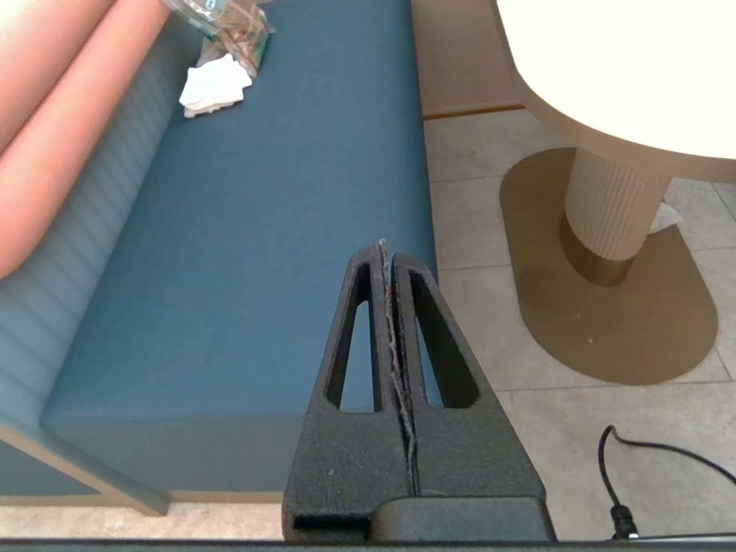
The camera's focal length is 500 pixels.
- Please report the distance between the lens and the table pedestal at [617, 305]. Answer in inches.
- About 40.9 inches
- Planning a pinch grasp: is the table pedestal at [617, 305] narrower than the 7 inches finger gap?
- No
